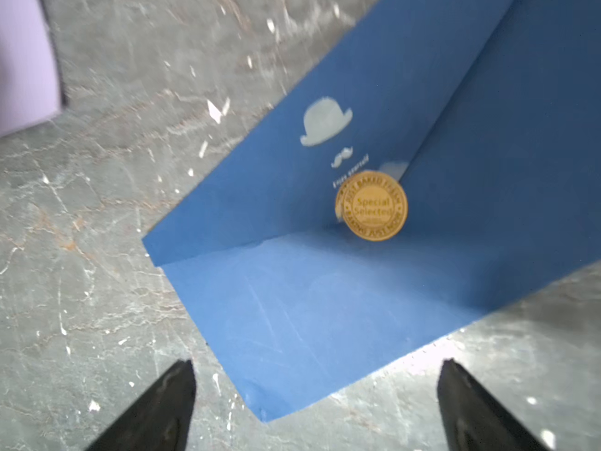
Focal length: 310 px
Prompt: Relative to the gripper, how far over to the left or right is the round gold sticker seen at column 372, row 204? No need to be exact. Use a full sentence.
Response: The left/right gap between the gripper fingers and the round gold sticker seen at column 372, row 204 measures 19 millimeters right.

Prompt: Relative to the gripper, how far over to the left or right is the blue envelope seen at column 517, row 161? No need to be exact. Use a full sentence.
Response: The left/right gap between the gripper fingers and the blue envelope seen at column 517, row 161 measures 64 millimeters right.

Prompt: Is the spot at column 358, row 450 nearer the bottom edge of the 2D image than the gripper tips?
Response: Yes.

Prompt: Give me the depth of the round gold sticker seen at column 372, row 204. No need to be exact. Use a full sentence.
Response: In this image, the depth of the round gold sticker seen at column 372, row 204 is roughly 120 millimeters.

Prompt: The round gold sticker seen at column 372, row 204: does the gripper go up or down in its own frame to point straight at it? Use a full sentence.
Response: To aim directly at the round gold sticker seen at column 372, row 204, the end effector must shift, in its own frame, up.

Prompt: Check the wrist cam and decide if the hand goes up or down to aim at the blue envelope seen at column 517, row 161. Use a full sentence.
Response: In my own camera frame, to point at the blue envelope seen at column 517, row 161 I have to go up.

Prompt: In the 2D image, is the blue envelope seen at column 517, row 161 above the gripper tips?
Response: Yes.

